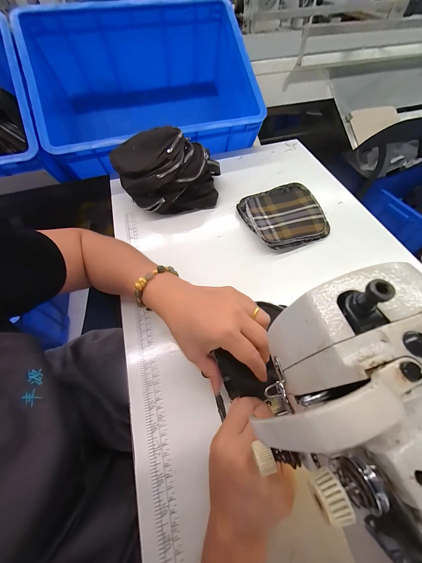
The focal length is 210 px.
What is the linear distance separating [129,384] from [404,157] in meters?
1.482

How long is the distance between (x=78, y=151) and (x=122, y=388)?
500mm

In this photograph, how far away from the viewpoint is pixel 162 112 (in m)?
0.698

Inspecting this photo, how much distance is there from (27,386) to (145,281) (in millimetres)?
167

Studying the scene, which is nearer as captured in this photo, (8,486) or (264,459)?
(264,459)

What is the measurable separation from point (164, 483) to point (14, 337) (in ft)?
0.765

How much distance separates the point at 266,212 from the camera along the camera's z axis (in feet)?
1.377

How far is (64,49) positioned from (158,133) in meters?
0.397

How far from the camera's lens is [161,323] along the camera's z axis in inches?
12.96

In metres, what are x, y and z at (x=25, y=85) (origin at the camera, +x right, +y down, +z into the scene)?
(-0.384, -0.406, 0.457)

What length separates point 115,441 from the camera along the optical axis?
365mm

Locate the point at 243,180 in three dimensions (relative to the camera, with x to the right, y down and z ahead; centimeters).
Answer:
(8.4, -25.3, 52.6)

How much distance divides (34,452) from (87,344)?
0.770ft

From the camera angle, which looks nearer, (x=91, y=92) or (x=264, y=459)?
(x=264, y=459)

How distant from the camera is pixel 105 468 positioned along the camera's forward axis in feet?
1.210

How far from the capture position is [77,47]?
55.3 centimetres

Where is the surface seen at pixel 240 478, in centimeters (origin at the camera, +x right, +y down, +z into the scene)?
(2.5, 16.3, 16.5)

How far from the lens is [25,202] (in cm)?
54.2

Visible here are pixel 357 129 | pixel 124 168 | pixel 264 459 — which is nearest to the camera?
pixel 264 459

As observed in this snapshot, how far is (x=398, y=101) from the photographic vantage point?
103.6cm

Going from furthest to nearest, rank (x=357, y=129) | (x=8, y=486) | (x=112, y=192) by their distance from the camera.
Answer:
(x=357, y=129) → (x=112, y=192) → (x=8, y=486)

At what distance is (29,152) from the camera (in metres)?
0.451
